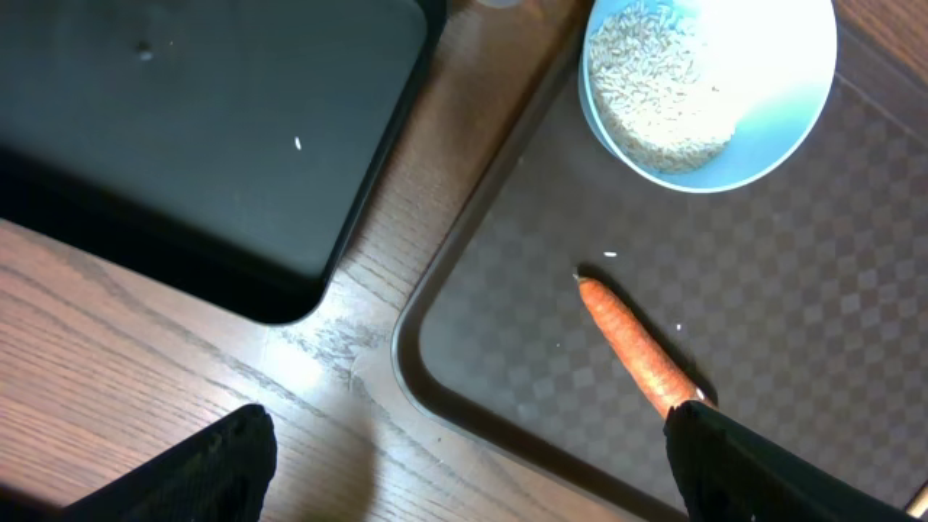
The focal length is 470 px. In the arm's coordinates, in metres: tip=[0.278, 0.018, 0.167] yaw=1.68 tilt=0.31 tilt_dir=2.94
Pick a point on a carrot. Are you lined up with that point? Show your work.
Carrot: at (669, 389)
Where the gripper would land: (436, 272)
Gap right in the picture ≈ 0.131 m
Gap up in the picture ≈ -0.064 m
Picture right, in the arm's axes = (cos(yaw), sin(yaw)) = (cos(1.68), sin(1.68)) = (-0.109, 0.994)
Picture up, in the arm's axes = (-sin(yaw), cos(yaw)) = (-0.994, -0.109)
Move = gap right * picture right + gap up * picture up = 0.131 * (-0.109, 0.994) + (-0.064) * (-0.994, -0.109) = (0.049, 0.137) m
Goal = tip + move = (0.278, 0.018) + (0.049, 0.137) = (0.327, 0.155) m
Length of the move = sqrt(0.049^2 + 0.137^2) = 0.145 m
Lined up (within 0.02 m)? 0.145 >= 0.02, so no
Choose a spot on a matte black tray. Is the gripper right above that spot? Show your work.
Matte black tray: at (205, 115)
Where the gripper would land: (436, 272)
Gap right in the picture ≈ -0.122 m
Gap up in the picture ≈ 0.084 m
Picture right, in the arm's axes = (cos(yaw), sin(yaw)) = (cos(1.68), sin(1.68)) = (-0.109, 0.994)
Picture up, in the arm's axes = (-sin(yaw), cos(yaw)) = (-0.994, -0.109)
Move = gap right * picture right + gap up * picture up = -0.122 * (-0.109, 0.994) + 0.084 * (-0.994, -0.109) = (-0.070, -0.130) m
Goal = tip + move = (0.278, 0.018) + (-0.070, -0.130) = (0.208, -0.112) m
Length of the move = sqrt((-0.070)^2 + (-0.130)^2) = 0.148 m
Lined up (within 0.02 m)? 0.148 >= 0.02, so no
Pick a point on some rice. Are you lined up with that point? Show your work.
Rice: at (659, 93)
Where the gripper would land: (436, 272)
Gap right in the picture ≈ 0.114 m
Gap up in the picture ≈ 0.097 m
Picture right, in the arm's axes = (cos(yaw), sin(yaw)) = (cos(1.68), sin(1.68)) = (-0.109, 0.994)
Picture up, in the arm's axes = (-sin(yaw), cos(yaw)) = (-0.994, -0.109)
Move = gap right * picture right + gap up * picture up = 0.114 * (-0.109, 0.994) + 0.097 * (-0.994, -0.109) = (-0.109, 0.103) m
Goal = tip + move = (0.278, 0.018) + (-0.109, 0.103) = (0.169, 0.121) m
Length of the move = sqrt((-0.109)^2 + 0.103^2) = 0.150 m
Lined up (within 0.02 m)? 0.150 >= 0.02, so no
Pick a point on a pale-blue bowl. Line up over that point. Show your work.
Pale-blue bowl: at (777, 34)
Where the gripper would land: (436, 272)
Gap right in the picture ≈ 0.169 m
Gap up in the picture ≈ 0.125 m
Picture right, in the arm's axes = (cos(yaw), sin(yaw)) = (cos(1.68), sin(1.68)) = (-0.109, 0.994)
Picture up, in the arm's axes = (-sin(yaw), cos(yaw)) = (-0.994, -0.109)
Move = gap right * picture right + gap up * picture up = 0.169 * (-0.109, 0.994) + 0.125 * (-0.994, -0.109) = (-0.143, 0.154) m
Goal = tip + move = (0.278, 0.018) + (-0.143, 0.154) = (0.135, 0.172) m
Length of the move = sqrt((-0.143)^2 + 0.154^2) = 0.210 m
Lined up to begin with (within 0.02 m)? 0.210 >= 0.02, so no
